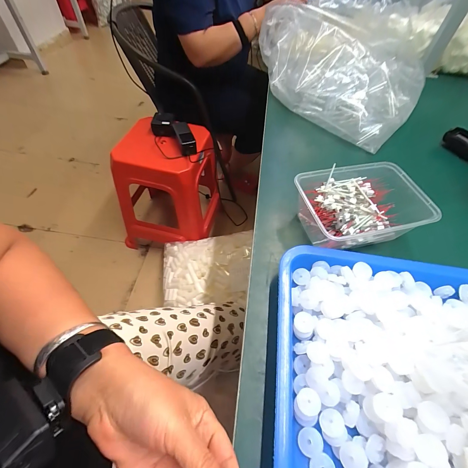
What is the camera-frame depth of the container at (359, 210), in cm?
36.0
